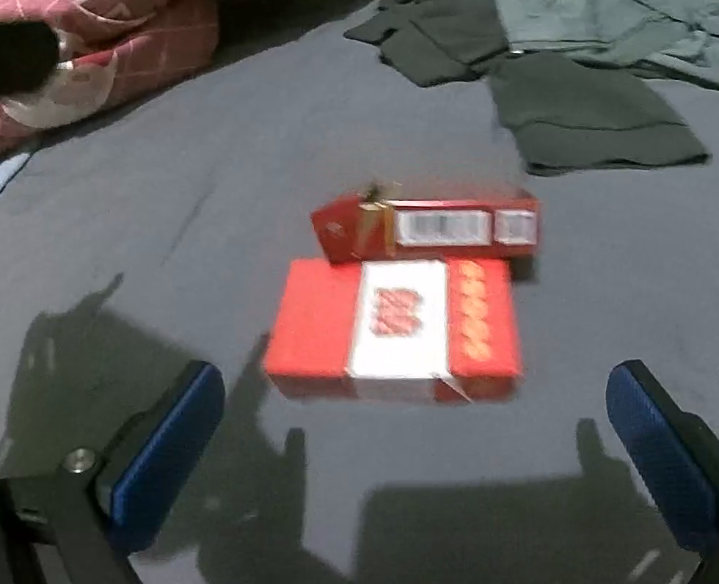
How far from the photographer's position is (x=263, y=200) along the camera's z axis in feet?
0.82

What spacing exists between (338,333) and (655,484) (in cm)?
11.6

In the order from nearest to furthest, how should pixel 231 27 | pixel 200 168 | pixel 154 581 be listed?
pixel 154 581, pixel 200 168, pixel 231 27

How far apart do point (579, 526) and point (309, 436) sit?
10.3 centimetres

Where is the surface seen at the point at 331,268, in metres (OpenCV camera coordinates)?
(-0.011, -0.010, 0.184)

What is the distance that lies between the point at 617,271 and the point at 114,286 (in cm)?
25.9

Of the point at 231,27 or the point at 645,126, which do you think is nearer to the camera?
the point at 645,126

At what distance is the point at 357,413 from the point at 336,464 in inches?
0.86

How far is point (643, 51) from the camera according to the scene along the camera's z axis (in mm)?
293

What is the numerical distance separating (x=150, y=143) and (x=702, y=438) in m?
0.36

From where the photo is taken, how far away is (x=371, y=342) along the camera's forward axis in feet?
0.53

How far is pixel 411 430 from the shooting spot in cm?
16.1

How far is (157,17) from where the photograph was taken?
311mm

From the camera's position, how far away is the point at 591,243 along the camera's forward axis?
0.645 ft

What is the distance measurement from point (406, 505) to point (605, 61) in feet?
1.13

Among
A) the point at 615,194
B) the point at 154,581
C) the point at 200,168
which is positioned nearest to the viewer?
the point at 154,581

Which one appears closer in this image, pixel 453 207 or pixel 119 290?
pixel 453 207

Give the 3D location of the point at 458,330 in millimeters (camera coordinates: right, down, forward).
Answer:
(34, 14, 156)

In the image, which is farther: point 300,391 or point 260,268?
point 260,268

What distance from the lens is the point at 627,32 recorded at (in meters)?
0.30

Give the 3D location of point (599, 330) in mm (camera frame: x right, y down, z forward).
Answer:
(99, 18, 169)

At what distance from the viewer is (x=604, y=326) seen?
170mm

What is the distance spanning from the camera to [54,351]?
20.5cm
